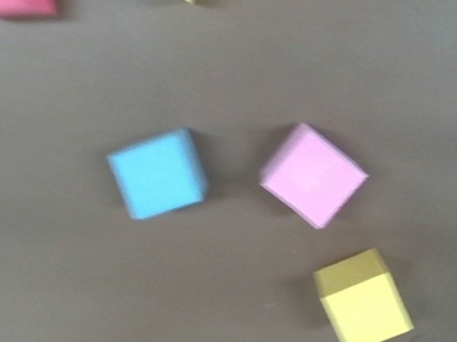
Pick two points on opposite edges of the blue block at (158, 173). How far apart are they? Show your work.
Real span: about 6.2 cm
Endpoints: (147, 141), (171, 209)
Span in the image = sqrt((171 - 147)^2 + (209 - 141)^2) = 72 px
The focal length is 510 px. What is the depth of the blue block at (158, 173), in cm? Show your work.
Distance from the camera = focal length * real span / span in the image = 510 * 6.2 / 72 = 43.9 cm
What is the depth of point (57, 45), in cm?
47.7
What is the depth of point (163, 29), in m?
0.47
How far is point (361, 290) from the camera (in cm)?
45.6
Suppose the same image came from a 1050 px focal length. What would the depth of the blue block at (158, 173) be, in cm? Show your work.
Distance from the camera = focal length * real span / span in the image = 1050 * 6.2 / 72 = 90.4 cm
